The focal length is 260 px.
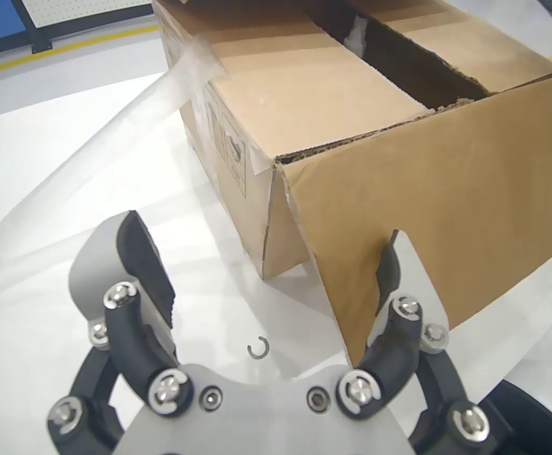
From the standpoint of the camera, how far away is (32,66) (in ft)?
4.729

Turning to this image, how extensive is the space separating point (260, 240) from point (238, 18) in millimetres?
188

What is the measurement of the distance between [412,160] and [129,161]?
0.327 metres

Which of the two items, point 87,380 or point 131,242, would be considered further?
point 131,242

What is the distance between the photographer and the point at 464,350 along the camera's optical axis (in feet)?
0.789

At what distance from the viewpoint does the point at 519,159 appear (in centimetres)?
14.7

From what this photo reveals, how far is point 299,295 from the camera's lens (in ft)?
0.830

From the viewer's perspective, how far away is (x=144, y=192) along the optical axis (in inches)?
11.63

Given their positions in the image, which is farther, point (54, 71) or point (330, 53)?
point (54, 71)

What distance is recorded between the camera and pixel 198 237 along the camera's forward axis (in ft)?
0.897

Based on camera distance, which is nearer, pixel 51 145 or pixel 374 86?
pixel 374 86

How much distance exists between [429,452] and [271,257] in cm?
16.3

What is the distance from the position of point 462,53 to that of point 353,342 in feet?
0.817

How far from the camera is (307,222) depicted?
0.372ft

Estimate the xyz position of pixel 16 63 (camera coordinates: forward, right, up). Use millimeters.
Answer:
(1449, -1713, 1084)

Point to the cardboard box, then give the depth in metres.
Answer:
(302,93), 0.154 metres

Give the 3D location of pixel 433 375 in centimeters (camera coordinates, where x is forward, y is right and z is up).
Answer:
(7.6, 4.7, -4.5)

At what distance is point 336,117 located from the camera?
0.474ft

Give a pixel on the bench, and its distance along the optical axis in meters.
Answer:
(217,306), 0.240 meters
